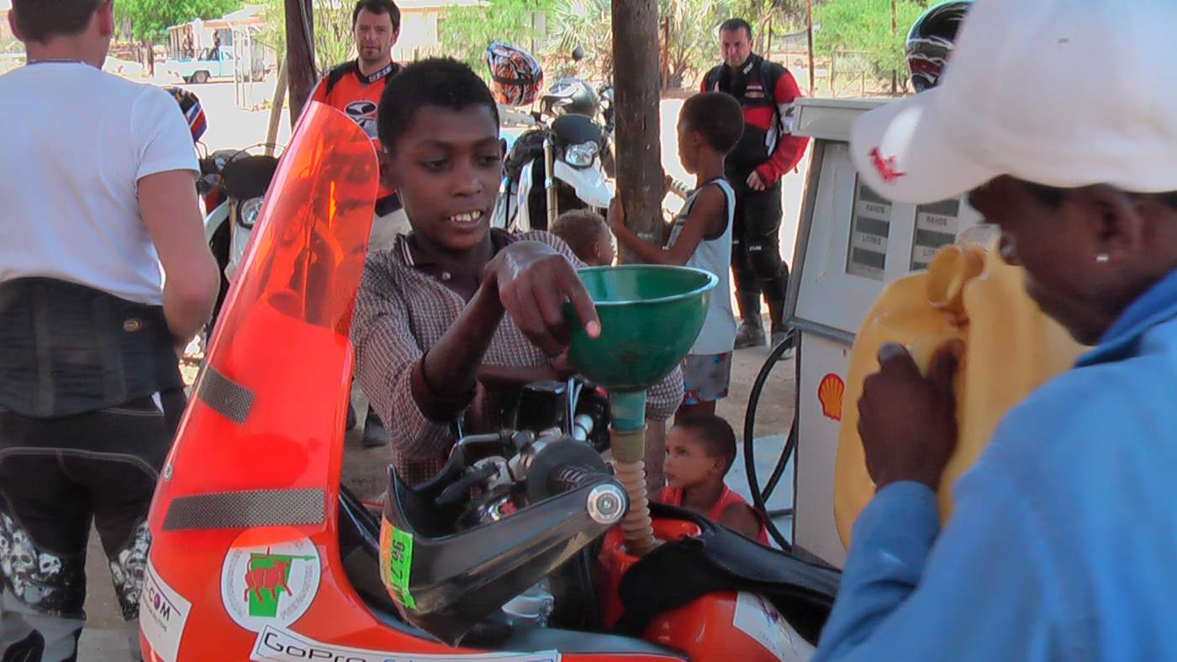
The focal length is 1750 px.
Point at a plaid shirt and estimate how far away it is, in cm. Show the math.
Position in the image: (414, 330)
Edge pixels: (352, 330), (667, 417)
Size in the image = sqrt((667 - 352)**2 + (417 - 330)**2) = 327 px
Physical size ~ 53.8 cm
Distance = focal length * physical size / size in the image = 1750 * 53.8 / 327 = 287.9 cm
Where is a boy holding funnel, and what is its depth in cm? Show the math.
Position in the image: (458, 278)
Edge pixels: (437, 59), (476, 430)
Size in the image = sqrt((476 - 437)**2 + (430 - 59)**2) = 373 px
Physical size ~ 62.0 cm
Distance = focal length * physical size / size in the image = 1750 * 62.0 / 373 = 290.9 cm
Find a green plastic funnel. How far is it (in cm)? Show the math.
Position in the image: (639, 323)
Edge pixels: (579, 371), (705, 271)
Size in the image = sqrt((705 - 579)**2 + (371 - 271)**2) = 161 px
Physical size ~ 22.1 cm
Distance = focal length * physical size / size in the image = 1750 * 22.1 / 161 = 240.2 cm
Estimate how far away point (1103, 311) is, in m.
1.948
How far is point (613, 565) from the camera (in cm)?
262.1
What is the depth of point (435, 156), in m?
2.906
